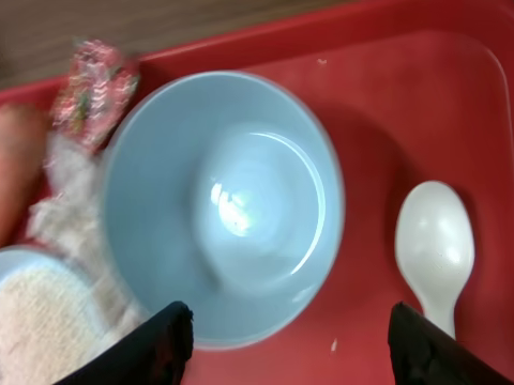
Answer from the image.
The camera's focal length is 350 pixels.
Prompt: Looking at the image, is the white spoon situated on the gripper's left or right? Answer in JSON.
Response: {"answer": "right"}

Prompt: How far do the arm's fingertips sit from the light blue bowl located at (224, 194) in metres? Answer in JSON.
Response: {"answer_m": 0.113}

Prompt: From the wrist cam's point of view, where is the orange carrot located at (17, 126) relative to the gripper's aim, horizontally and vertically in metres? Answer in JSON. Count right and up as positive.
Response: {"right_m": -0.170, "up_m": 0.019}

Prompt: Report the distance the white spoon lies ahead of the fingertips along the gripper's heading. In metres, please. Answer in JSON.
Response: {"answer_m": 0.060}

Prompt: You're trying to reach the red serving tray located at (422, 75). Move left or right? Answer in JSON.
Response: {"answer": "right"}

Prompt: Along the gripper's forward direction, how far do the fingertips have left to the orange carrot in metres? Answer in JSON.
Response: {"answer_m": 0.139}

